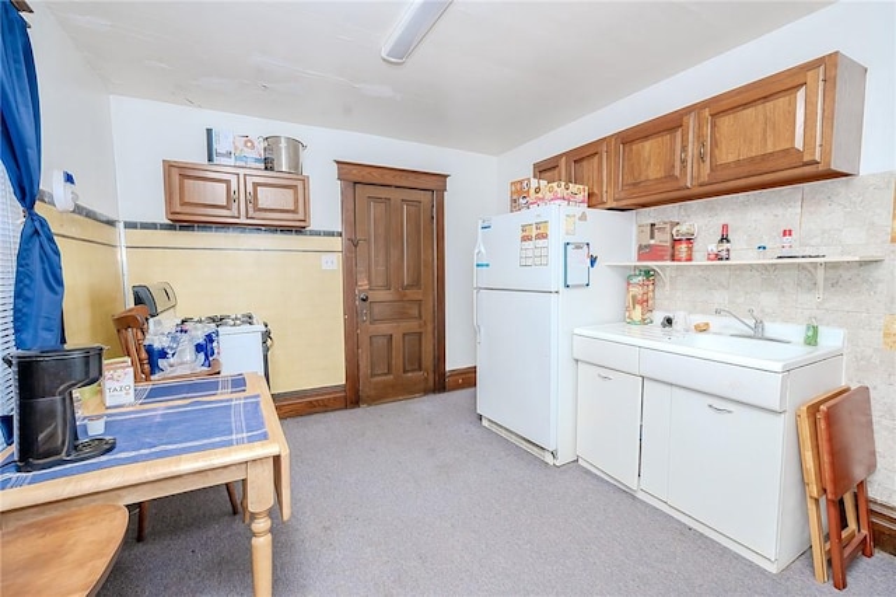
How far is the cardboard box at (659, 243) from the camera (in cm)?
265.4
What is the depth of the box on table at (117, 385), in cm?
155.1
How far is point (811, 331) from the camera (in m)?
2.002
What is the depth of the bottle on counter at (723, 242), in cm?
230.3
